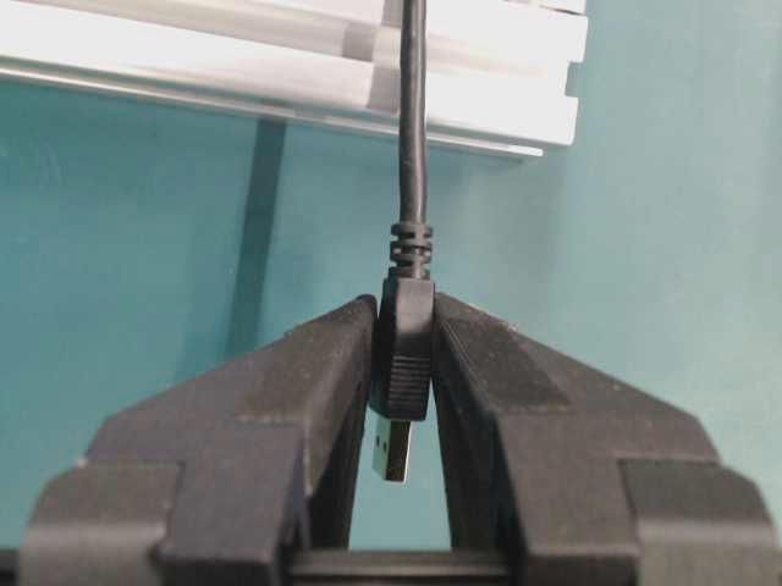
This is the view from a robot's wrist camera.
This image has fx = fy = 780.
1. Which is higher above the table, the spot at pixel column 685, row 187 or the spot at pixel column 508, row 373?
The spot at pixel column 508, row 373
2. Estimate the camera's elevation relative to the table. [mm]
Around 189 mm
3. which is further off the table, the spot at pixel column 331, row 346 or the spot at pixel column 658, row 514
The spot at pixel column 658, row 514
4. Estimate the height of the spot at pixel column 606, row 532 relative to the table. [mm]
Around 138 mm
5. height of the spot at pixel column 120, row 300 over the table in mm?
Around 0 mm
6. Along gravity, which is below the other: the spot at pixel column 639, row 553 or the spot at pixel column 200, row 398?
The spot at pixel column 200, row 398
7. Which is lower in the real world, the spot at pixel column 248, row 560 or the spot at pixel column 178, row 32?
The spot at pixel column 178, row 32
